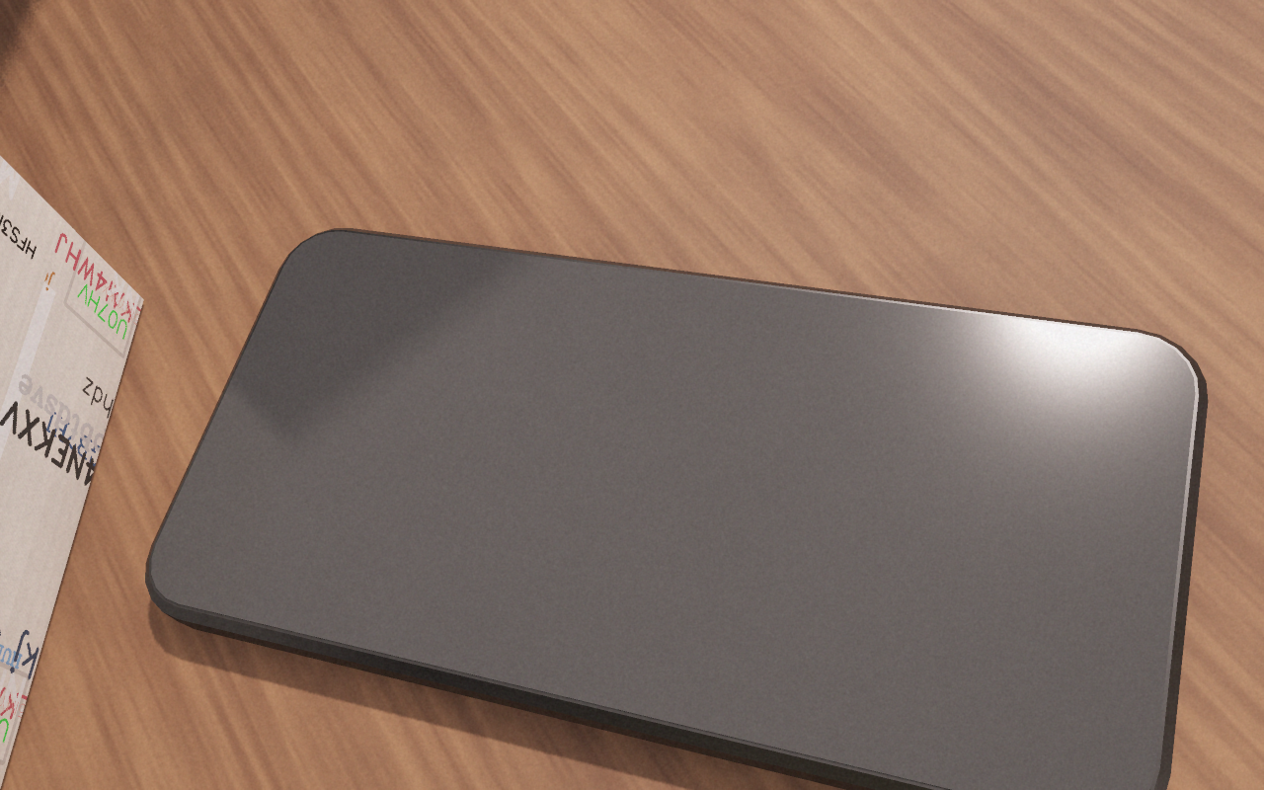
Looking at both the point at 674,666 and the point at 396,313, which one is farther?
the point at 396,313

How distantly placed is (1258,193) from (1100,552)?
0.235 feet

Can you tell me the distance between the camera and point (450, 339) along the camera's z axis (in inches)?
8.42

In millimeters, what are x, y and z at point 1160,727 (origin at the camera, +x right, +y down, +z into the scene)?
(67, 42, 163)

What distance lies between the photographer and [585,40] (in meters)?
0.251

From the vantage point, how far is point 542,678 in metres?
0.183

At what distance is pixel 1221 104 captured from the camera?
0.215 m

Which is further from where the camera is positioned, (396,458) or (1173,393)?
(396,458)

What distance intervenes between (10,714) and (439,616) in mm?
73

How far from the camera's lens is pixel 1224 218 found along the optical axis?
205 mm

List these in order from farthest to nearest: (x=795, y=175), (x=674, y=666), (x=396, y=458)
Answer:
(x=795, y=175) > (x=396, y=458) > (x=674, y=666)

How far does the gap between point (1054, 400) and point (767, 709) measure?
6.2 centimetres

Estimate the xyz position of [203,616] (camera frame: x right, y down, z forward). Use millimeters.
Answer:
(-67, 34, 199)

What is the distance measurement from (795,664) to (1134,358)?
6.7 cm

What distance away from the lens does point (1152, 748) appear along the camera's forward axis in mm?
162

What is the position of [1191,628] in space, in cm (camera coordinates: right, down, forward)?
(7.7, 3.2, 17.6)

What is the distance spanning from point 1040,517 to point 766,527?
0.126 ft

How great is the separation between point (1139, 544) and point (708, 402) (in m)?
0.065

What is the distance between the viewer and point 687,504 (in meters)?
0.191

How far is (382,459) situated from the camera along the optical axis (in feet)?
0.674

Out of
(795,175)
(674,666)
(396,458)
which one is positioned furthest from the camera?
(795,175)

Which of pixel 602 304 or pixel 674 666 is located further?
pixel 602 304

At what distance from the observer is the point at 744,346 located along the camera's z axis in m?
0.202
